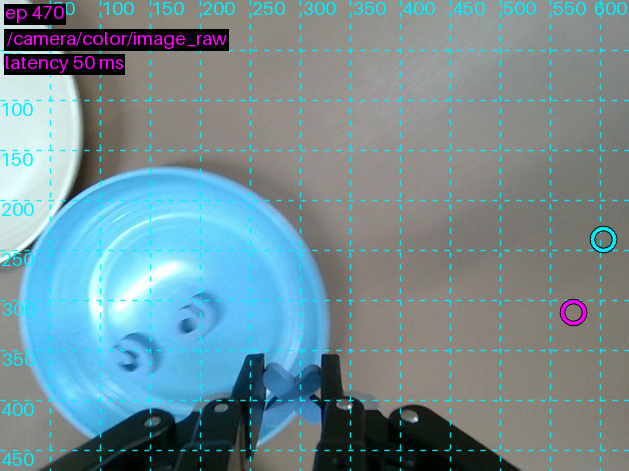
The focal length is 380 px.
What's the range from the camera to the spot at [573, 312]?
approx. 25.8 cm

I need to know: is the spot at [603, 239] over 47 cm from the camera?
no

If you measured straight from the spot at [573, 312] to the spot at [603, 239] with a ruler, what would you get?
approx. 5.3 cm

